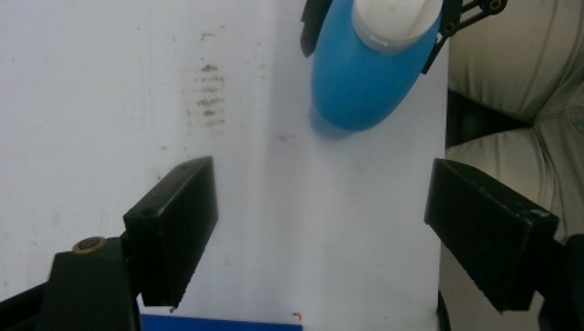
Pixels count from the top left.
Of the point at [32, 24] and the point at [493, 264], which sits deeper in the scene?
the point at [32, 24]
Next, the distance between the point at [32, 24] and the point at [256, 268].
around 34.6 centimeters
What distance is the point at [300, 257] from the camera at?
around 30.9 centimeters
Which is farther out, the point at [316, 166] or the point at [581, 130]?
the point at [581, 130]
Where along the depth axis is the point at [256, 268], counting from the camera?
around 31.2 centimeters
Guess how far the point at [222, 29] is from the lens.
around 29.8 centimeters
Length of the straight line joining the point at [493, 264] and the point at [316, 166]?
around 23.2 centimeters
